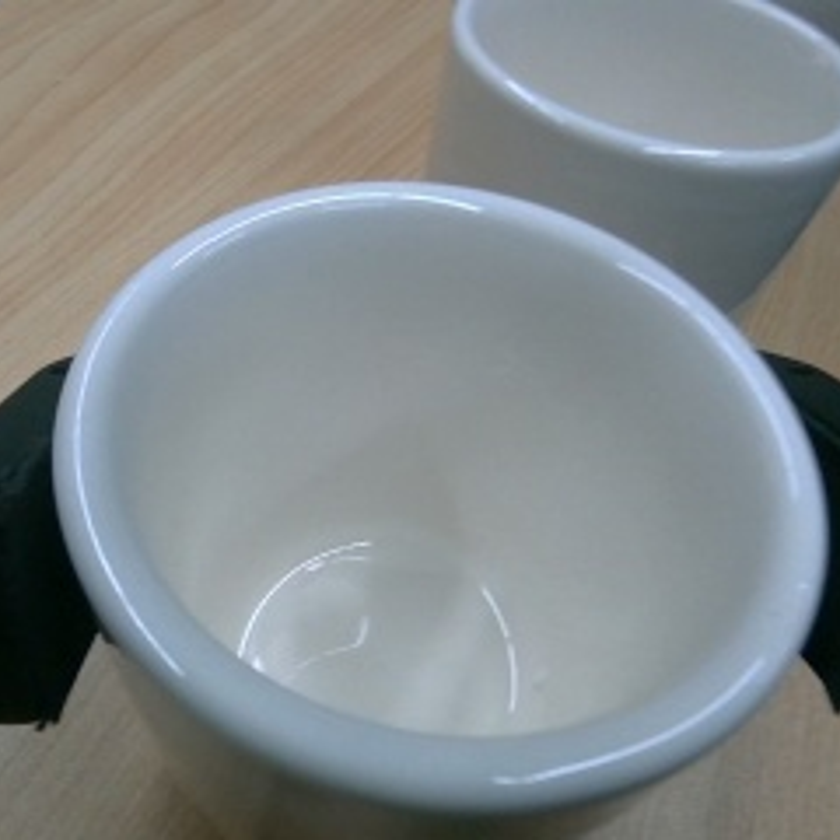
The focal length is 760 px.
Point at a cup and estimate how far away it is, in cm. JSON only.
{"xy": [442, 516], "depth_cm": 11.9}
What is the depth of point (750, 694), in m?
0.06
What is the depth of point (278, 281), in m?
0.09
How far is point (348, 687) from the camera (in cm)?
10.8
